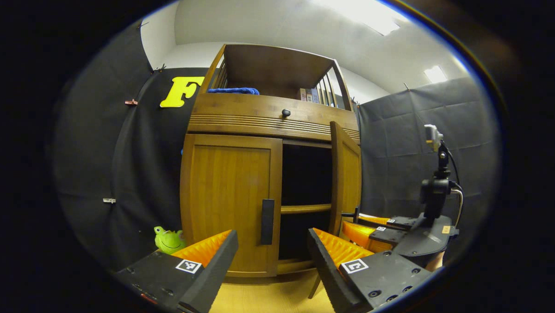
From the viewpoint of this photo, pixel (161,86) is 0.702 m away.
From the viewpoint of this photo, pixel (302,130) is 0.433 m away.
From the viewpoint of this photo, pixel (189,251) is 0.080 m away.
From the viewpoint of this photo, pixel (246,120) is 0.405 m away.
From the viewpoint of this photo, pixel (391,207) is 0.848 m away.
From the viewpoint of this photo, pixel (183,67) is 0.817 m away.
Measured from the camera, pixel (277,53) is 0.586 m away.
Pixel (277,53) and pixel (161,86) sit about 0.837 m from each other.
